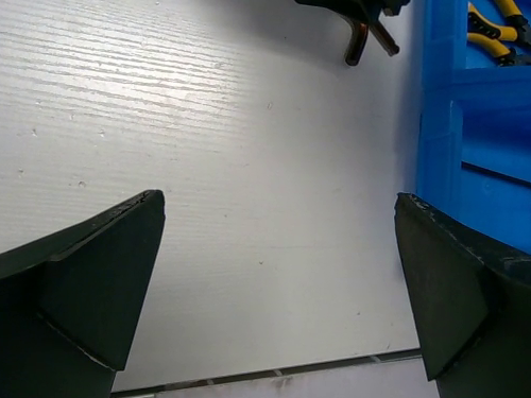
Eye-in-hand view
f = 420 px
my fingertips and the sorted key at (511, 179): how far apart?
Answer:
About 37.9cm from the sorted key at (511, 179).
